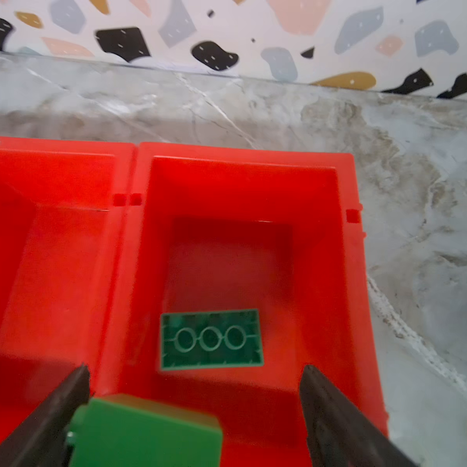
### Give me the depth of the green brick @ <209, 339>. I need it in inches.
Its depth is about 6.5 in.

### How big is the green brick @ <209, 339> along its longest side, in inches?
2.5 in end to end.

